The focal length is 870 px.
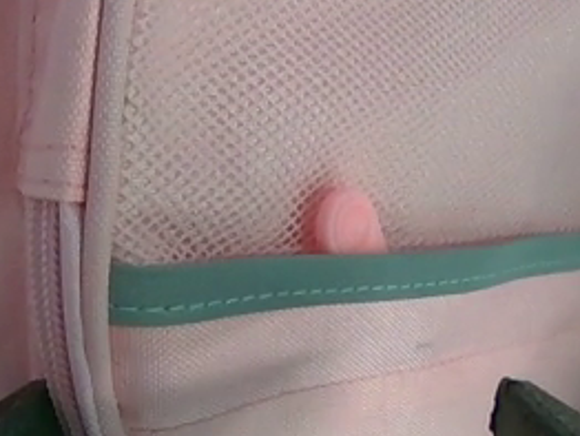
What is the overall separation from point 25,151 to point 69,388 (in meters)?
0.038

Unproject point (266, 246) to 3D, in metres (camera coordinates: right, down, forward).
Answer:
(-0.005, 0.006, 0.157)

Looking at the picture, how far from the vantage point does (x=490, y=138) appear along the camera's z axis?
0.203 metres

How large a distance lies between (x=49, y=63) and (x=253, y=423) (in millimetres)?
75

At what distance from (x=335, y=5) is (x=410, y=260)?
0.179 ft

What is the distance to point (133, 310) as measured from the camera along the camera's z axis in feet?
0.444

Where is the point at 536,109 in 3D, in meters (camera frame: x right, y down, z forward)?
(0.060, -0.026, 0.216)

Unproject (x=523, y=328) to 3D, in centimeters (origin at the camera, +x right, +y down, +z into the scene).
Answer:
(6.1, 2.9, 22.4)

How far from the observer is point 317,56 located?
160 mm

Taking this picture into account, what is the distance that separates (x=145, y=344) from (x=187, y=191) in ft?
0.086

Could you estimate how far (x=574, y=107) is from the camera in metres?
0.229

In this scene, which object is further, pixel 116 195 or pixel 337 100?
pixel 337 100

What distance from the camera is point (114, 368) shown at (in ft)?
0.444

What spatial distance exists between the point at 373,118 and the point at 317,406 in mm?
59

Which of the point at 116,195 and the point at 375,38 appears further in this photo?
the point at 375,38

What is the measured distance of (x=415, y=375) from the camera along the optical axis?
0.637ft

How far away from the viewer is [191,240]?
0.145 metres

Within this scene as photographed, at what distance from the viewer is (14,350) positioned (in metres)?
0.148

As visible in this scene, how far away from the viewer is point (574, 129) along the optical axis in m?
0.231

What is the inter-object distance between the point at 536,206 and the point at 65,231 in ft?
0.443

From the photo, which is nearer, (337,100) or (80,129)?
(80,129)
